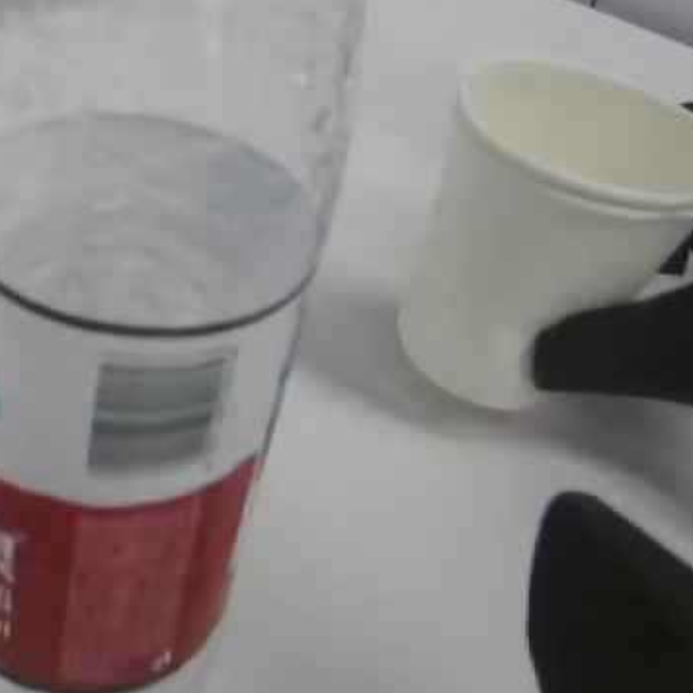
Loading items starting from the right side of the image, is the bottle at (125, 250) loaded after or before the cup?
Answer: after
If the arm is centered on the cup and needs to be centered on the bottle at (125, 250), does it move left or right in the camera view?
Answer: left
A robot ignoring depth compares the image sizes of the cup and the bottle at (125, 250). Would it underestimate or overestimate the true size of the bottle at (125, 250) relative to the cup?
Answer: overestimate
